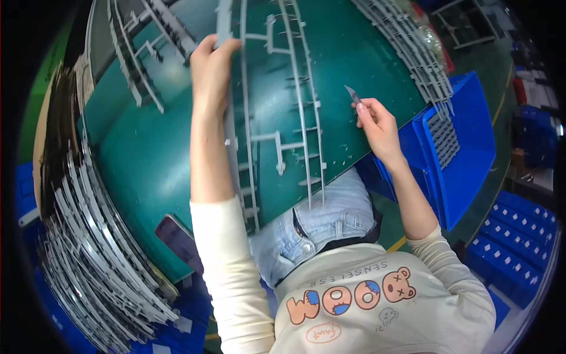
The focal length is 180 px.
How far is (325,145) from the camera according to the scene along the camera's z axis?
0.335 m

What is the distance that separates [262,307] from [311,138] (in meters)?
0.289

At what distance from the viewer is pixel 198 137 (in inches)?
7.08

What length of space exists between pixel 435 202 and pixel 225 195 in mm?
577

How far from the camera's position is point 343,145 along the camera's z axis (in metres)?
0.337

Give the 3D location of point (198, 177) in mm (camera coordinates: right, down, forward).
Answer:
(-112, -4, 193)

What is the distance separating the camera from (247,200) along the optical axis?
0.308 metres

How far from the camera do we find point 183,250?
1.077ft

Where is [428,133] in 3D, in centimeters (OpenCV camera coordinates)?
(32.7, -11.5, 33.4)

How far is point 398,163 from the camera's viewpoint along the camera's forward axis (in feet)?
0.846

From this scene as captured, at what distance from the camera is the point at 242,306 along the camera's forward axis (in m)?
0.177

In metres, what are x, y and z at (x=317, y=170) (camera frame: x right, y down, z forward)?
(0.047, -0.020, 0.341)

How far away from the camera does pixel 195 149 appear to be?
7.31 inches

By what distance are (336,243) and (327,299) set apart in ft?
0.476

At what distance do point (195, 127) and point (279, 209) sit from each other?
22.5 cm

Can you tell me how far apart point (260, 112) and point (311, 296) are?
0.304 m

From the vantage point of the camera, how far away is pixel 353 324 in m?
0.135
